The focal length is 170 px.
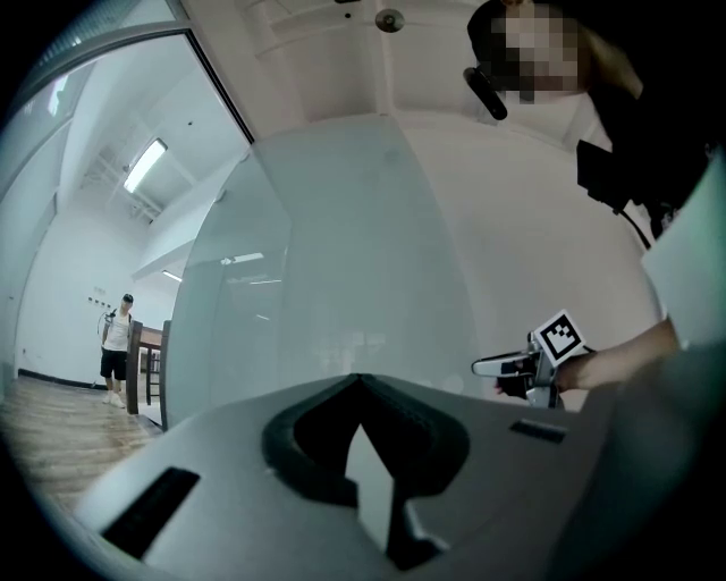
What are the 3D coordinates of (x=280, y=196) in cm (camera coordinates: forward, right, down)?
(59.5, -31.9, -36.4)

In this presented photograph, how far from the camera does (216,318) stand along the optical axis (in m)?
0.435

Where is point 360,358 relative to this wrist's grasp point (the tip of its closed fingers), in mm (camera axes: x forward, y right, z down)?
(300, -11, 120)

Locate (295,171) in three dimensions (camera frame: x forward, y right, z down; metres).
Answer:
(0.653, -0.295, -0.524)

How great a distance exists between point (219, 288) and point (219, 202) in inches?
18.11

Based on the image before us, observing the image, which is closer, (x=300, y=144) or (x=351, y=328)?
(x=351, y=328)

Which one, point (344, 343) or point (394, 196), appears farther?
point (394, 196)

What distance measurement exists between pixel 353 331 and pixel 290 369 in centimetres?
18.8

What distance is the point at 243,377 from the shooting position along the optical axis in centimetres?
38.0

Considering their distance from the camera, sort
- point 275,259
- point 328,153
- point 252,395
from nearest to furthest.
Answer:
point 252,395
point 275,259
point 328,153

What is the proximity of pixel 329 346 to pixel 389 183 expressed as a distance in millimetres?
635

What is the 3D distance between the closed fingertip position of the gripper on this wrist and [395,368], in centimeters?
33.4

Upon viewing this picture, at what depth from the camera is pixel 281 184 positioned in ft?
2.042

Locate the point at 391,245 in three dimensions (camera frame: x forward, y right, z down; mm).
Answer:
(519, 95, -134)

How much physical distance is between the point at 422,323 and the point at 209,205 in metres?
1.005

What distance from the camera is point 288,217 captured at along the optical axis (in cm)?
55.8

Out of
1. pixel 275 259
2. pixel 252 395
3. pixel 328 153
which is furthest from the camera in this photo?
pixel 328 153

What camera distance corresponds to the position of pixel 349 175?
63.6cm

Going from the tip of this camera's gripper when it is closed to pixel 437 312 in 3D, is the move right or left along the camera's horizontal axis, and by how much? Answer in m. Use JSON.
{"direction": "right", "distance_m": 0.205}

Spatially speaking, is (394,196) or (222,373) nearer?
(222,373)

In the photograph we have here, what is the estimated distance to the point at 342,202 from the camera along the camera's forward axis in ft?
1.901

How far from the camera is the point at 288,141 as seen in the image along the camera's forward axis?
2.541 feet

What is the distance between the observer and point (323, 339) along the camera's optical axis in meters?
0.424

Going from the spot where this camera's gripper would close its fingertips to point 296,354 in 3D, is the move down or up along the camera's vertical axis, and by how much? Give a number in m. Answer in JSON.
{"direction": "down", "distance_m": 0.116}

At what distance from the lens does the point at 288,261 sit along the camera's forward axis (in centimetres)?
49.8

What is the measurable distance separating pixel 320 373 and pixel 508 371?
397mm

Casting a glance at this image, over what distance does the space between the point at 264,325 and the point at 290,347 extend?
101 mm
